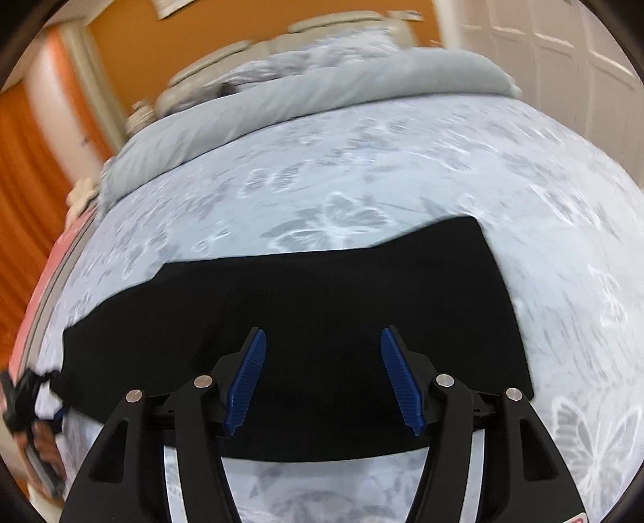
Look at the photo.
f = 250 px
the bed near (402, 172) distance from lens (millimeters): 319
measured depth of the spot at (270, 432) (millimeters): 148
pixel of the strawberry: not visible
